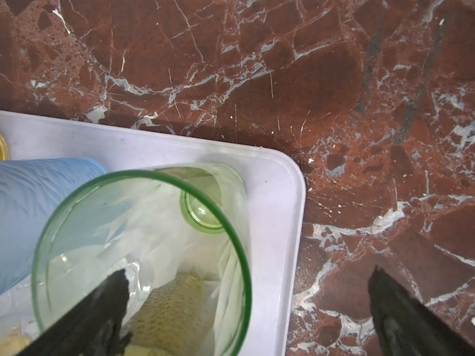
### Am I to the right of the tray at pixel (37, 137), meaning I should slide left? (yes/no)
Yes.

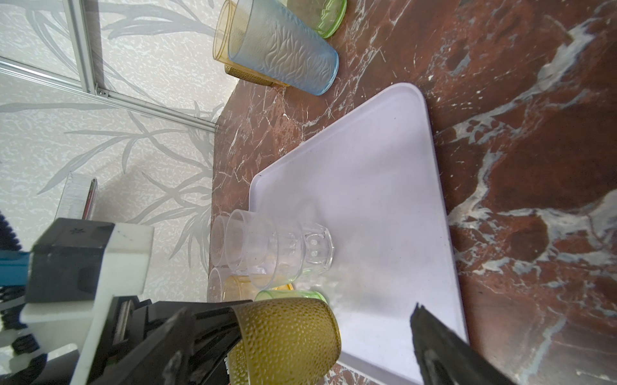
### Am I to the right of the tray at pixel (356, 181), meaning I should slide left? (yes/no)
No.

